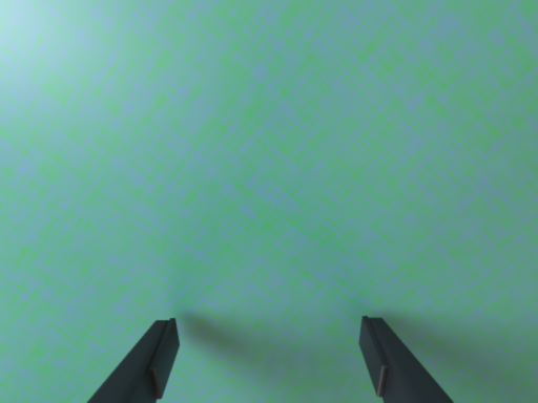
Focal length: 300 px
Looking at this frame, how far are the fingertips from the spot at pixel 32,6 (m)?
=> 0.122
How far is it, along the gripper's heading, from the fingertips to the spot at pixel 43,239 (m)?
=> 0.006
Sighting down the gripper, is the spot at pixel 43,239 within 0.039 metres of that line? (yes/no)
=> No.
My hand camera: how far up or down to the spot at pixel 61,156 from my aim (m)? Use signs: + is up.
=> +0.064
What's the lateral misalignment of the spot at pixel 61,156 relative to the jaws (m)? Use signs: + is left.
=> +0.065
